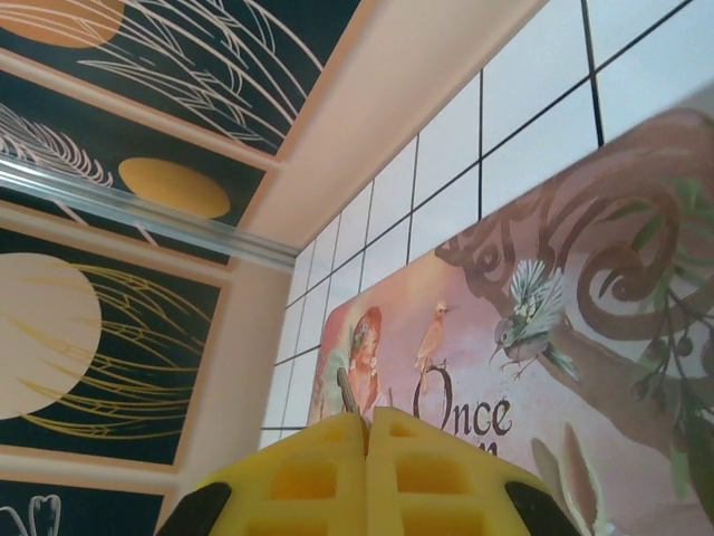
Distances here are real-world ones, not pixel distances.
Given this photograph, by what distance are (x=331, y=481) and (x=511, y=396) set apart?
85 mm

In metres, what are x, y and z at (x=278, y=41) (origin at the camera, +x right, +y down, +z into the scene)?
(-0.078, -0.229, 0.435)

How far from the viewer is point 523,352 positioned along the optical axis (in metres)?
0.137

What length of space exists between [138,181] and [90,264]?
0.535ft

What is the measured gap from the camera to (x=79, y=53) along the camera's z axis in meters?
0.483

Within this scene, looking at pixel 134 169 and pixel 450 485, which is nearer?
pixel 450 485

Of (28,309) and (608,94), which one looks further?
(28,309)

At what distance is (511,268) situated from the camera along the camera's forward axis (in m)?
0.152

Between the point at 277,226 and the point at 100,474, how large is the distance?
47.5 centimetres

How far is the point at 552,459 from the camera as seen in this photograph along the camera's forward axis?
117 mm

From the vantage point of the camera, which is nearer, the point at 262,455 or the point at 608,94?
the point at 262,455

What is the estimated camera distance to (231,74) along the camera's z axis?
0.483 metres

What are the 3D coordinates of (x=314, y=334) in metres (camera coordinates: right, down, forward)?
(-0.057, 0.083, 0.591)

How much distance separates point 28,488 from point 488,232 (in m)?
0.750

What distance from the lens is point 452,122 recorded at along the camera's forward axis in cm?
40.7

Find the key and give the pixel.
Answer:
(348, 398)

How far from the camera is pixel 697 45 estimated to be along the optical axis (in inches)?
8.12

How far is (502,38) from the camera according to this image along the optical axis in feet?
1.219
